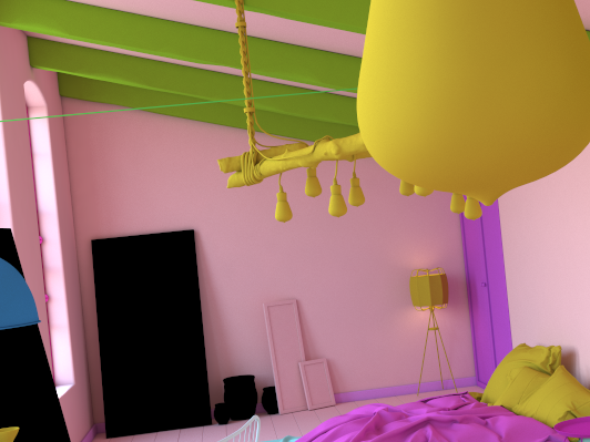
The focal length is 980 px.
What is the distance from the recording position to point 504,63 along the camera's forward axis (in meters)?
0.36

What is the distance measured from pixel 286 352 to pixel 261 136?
2.54m

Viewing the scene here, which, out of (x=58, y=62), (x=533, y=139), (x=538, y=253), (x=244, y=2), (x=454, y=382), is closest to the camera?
(x=533, y=139)

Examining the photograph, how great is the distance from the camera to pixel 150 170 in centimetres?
1150

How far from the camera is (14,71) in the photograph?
8.81 m

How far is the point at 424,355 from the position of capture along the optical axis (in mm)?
11334

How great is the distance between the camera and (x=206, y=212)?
11.5 m

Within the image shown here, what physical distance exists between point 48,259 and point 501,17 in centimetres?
1034

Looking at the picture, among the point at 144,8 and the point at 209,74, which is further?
the point at 209,74

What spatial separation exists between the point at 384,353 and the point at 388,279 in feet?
2.91

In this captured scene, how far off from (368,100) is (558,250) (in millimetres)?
8324

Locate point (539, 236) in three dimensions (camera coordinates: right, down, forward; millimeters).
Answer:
(2239, 141, 8861)

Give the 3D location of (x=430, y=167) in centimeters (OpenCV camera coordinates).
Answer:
(5, -2, 38)

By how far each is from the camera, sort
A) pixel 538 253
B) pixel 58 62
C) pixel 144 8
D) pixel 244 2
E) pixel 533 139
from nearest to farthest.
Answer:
pixel 533 139, pixel 244 2, pixel 144 8, pixel 538 253, pixel 58 62

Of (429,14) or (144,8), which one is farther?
(144,8)

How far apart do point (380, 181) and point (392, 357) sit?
2.11 m

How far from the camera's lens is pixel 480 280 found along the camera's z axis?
1114 centimetres

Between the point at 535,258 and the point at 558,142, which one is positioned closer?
the point at 558,142

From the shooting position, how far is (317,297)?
38.0 ft

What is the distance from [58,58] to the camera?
9.61 metres

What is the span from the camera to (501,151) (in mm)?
364

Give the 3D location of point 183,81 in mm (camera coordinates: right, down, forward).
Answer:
(-1071, -1353, 9700)

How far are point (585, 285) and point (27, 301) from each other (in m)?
5.27
